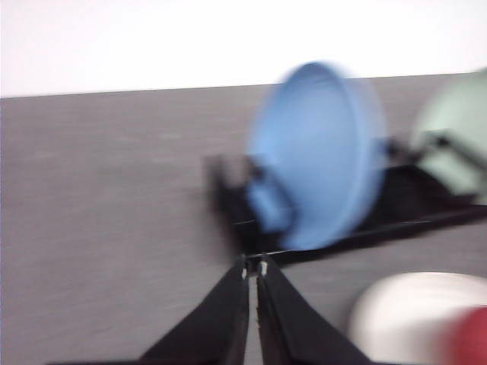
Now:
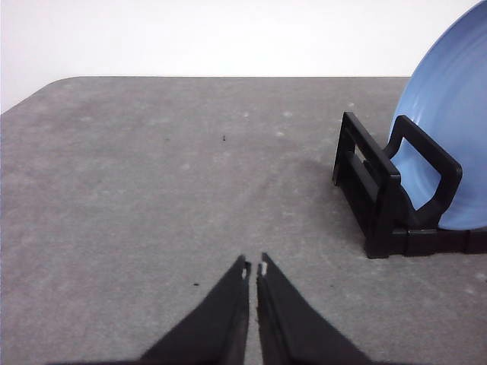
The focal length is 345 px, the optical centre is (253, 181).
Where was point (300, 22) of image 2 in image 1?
[167, 36]
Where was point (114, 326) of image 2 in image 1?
out of view
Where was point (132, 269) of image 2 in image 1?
[19, 330]
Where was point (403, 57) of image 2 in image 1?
[266, 65]
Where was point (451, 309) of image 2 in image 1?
hidden
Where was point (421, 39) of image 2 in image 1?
[279, 49]
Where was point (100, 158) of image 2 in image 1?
out of view
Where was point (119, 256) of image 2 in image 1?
[5, 318]
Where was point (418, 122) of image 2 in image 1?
[264, 153]
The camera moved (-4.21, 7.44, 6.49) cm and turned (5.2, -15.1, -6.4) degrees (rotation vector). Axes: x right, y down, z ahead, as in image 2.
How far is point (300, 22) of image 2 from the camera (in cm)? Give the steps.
Match in image 1: (167, 36)
Lens distortion: small
With the camera's turn undone = (167, 36) rotated by (-5.2, 15.1, 6.4) degrees = (275, 71)
Disparity in y = 71 - 22 = 49 px
Pixels from centre = 71 - 181 = -110 px
Depth = (focal length × move down - pixels from centre × move ahead) / disparity = (345 × 7.44 - (-110) × 6.49) / 49 = (2566.8 - (-713.9)) / 49 = 3280.7 / 49 = 67.0 cm
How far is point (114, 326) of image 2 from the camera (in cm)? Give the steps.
Match in image 1: out of view, so can't triangulate
Depth by eye ≈ 24.7 cm
